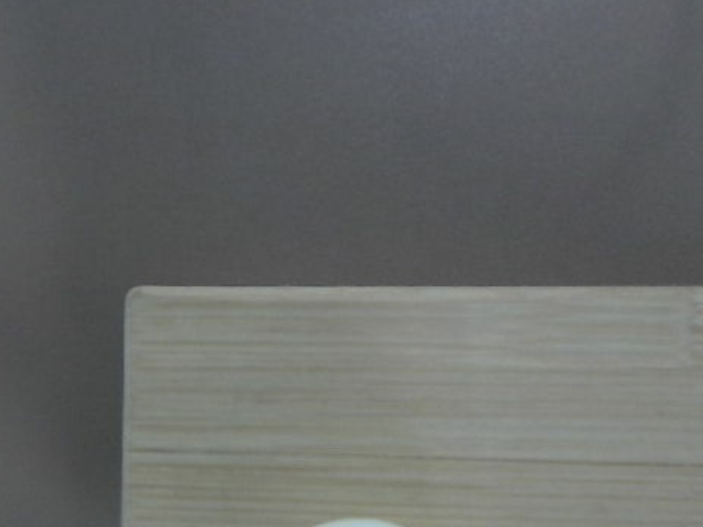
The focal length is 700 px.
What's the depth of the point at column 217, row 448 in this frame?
6.9 in
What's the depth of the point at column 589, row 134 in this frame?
7.7 in
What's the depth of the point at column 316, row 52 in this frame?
7.8 in
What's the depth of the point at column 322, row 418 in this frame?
6.9 in
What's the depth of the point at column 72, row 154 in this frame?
7.7 in
